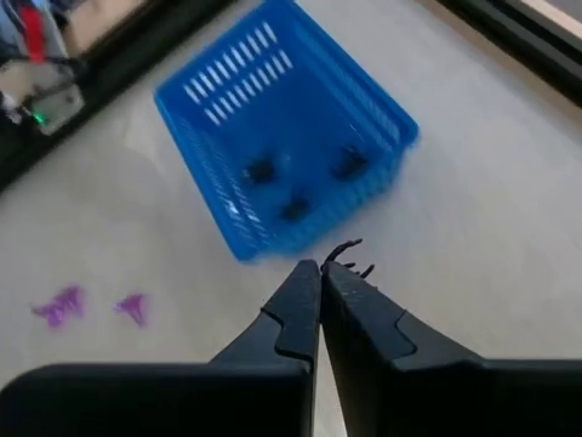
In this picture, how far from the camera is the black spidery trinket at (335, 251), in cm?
~24.3 centimeters

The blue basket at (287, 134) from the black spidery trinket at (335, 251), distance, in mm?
~94 millimeters

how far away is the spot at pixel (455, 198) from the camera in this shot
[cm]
~22.9 centimeters

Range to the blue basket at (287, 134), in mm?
~282 millimeters

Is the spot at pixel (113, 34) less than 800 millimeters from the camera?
yep

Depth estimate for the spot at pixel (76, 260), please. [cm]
~32.4 centimeters

